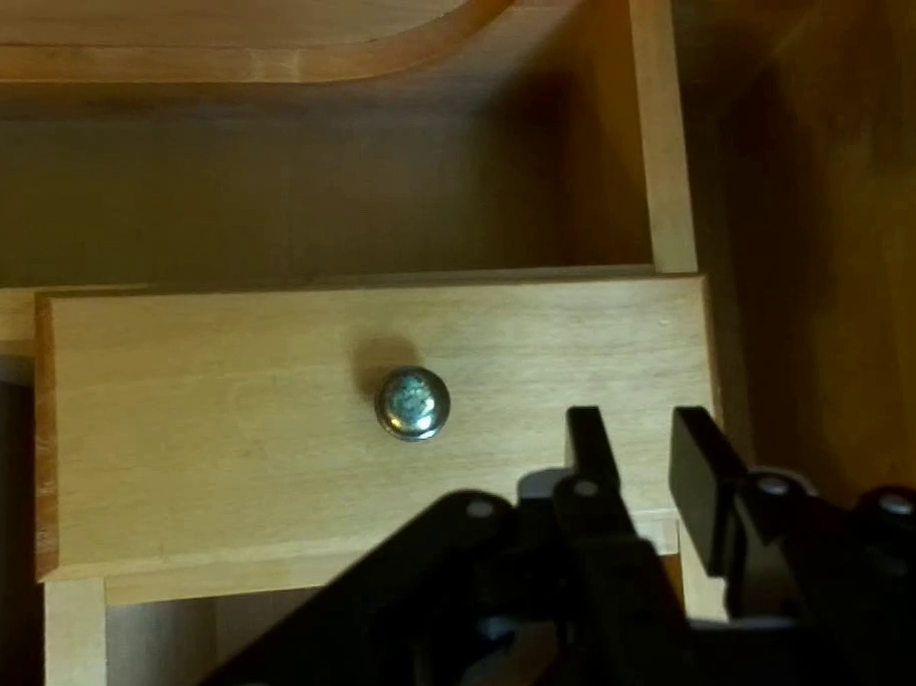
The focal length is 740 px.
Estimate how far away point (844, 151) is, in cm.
32.3
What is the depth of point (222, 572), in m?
0.248
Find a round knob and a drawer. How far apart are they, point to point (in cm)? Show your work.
Round knob: at (412, 404), depth ≈ 22.5 cm
Drawer: at (294, 433), depth ≈ 23.5 cm
Difference across the image ≈ 4.0 cm
Depth difference = 23.5 - 22.5 = 1.0 cm
Total distance = √(difference across the image² + depth difference²) = √(4.0² + 1.0²) = 4.1 cm
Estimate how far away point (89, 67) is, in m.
0.364
